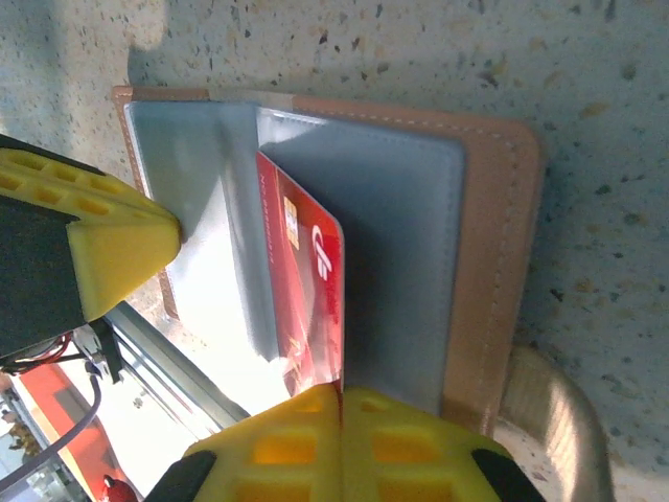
- What is the range offset of the point at x=174, y=195 behind the point at x=450, y=91? No need to be exact. Don't use digits.
- three inches
- distance from camera to the point at x=145, y=134? No need to be exact. Don't use digits.
- six inches
- What distance is the point at x=138, y=345 from the camera at? No need to be exact. Don't use digits.
- twelve inches
- Measure the point at x=593, y=169 to the point at x=138, y=345, straight line. No need to be exact. Don't use digits.
- twelve inches
